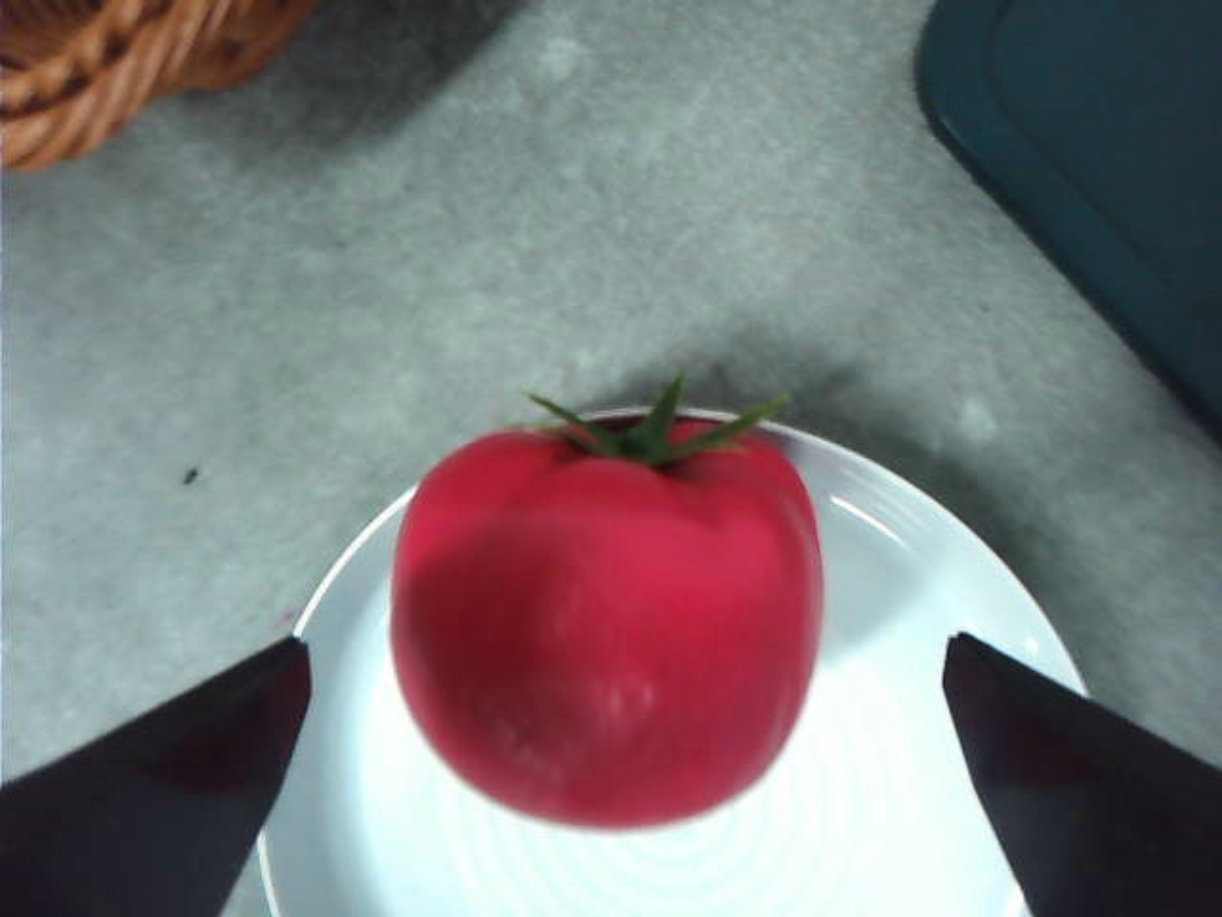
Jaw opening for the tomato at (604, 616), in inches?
It's about 2.8 in across.
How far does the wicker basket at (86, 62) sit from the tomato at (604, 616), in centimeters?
That's roughly 12.2 cm.
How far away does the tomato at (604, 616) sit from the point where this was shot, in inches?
4.8 in, roughly.
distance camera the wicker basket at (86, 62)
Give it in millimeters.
It's 140 mm away.
